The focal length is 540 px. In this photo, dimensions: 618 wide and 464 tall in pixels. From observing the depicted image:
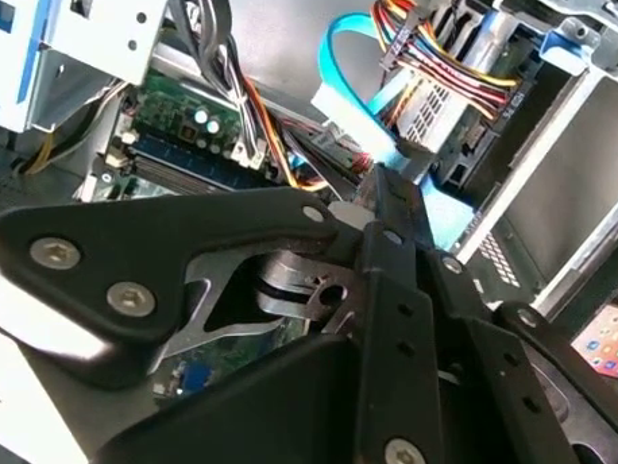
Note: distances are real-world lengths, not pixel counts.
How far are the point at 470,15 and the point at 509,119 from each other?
0.072 meters

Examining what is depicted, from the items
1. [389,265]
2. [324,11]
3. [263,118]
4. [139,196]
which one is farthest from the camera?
[139,196]

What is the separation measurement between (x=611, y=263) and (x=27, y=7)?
24.0 cm

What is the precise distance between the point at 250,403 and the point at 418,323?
1.33 inches

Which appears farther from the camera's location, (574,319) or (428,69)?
(574,319)

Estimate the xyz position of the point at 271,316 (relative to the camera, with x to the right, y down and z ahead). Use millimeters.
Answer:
(-8, 18, 113)

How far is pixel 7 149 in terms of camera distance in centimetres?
37.7

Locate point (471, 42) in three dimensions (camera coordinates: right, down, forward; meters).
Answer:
(0.074, -0.086, 0.238)

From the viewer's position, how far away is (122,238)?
8.3 cm

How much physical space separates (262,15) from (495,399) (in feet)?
1.016

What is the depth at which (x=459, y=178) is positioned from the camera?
226 millimetres

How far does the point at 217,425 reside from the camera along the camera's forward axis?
6.6 cm

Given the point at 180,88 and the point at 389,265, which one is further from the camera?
the point at 180,88

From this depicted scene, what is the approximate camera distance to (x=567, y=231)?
0.274 meters

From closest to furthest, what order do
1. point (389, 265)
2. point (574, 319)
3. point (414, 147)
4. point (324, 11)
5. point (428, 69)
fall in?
point (389, 265) < point (414, 147) < point (428, 69) < point (574, 319) < point (324, 11)

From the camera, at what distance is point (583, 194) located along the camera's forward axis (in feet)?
0.893

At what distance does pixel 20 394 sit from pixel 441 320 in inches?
2.88

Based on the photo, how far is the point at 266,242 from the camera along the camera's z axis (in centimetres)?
10.2

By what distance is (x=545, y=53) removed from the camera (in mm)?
188

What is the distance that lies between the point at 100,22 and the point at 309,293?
0.131 m

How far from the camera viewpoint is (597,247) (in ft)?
0.729

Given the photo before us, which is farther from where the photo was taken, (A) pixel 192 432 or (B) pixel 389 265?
(B) pixel 389 265

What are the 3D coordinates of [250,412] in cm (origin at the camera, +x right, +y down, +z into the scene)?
(-0.8, 2.3, 7.0)
